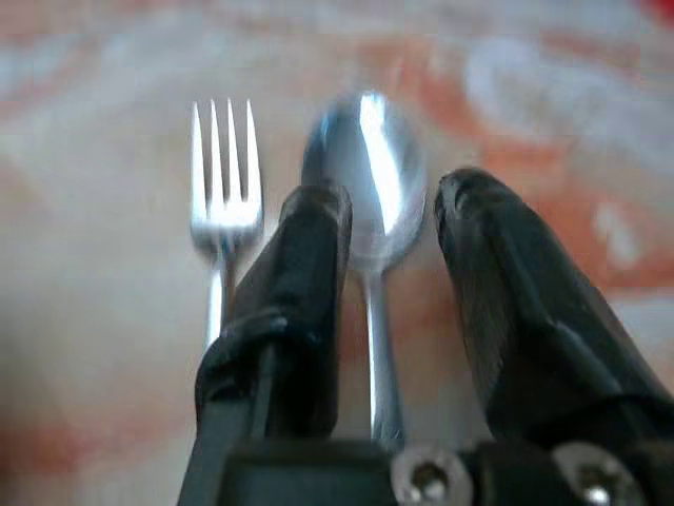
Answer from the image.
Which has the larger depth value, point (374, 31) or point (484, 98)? point (374, 31)
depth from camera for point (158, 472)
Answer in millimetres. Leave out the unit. 89
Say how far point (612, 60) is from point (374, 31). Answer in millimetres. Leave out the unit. 124
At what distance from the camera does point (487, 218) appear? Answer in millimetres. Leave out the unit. 73
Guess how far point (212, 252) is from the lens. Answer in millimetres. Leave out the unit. 122
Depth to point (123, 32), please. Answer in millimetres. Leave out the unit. 210
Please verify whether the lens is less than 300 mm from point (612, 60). Yes.
